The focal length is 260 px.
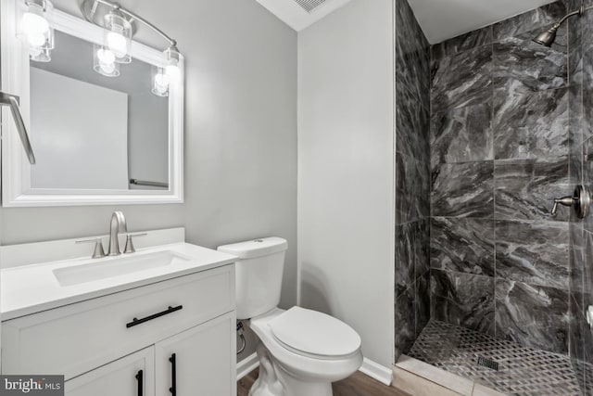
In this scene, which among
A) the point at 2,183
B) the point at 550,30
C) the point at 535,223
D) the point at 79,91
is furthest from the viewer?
the point at 535,223

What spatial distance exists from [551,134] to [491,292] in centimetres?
121

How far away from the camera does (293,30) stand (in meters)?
2.07

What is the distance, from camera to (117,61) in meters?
1.18

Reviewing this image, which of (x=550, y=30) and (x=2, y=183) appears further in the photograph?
(x=550, y=30)

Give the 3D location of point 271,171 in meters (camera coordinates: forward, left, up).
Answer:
(1.89, 0.18, 0.19)

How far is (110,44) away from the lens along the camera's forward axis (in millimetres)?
1131

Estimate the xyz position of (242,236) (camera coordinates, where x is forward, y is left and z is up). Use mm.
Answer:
(1684, 349, -251)

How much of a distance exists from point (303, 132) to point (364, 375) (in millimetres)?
1746

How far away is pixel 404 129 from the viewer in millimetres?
1746

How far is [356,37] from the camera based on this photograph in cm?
177

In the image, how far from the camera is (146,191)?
50.2 inches

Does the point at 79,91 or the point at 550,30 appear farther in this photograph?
the point at 550,30

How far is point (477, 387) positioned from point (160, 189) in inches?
79.6

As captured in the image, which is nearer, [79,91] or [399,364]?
[79,91]

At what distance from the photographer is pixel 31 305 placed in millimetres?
631

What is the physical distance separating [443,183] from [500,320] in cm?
112

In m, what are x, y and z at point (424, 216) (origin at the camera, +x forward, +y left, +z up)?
(2.16, -1.06, -0.15)

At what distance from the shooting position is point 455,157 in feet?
7.17

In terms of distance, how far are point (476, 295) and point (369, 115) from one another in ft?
5.49

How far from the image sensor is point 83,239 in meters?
1.06

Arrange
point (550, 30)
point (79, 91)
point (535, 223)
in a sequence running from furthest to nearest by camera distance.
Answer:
point (535, 223) → point (550, 30) → point (79, 91)

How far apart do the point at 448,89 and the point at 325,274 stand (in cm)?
186
